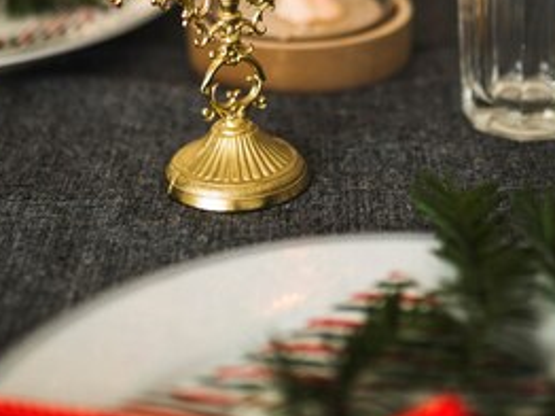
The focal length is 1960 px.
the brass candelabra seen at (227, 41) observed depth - 84 cm.
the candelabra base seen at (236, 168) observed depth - 85 cm.
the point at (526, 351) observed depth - 69 cm.
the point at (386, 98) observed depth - 97 cm.
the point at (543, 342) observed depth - 70 cm.
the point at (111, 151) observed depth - 90 cm.
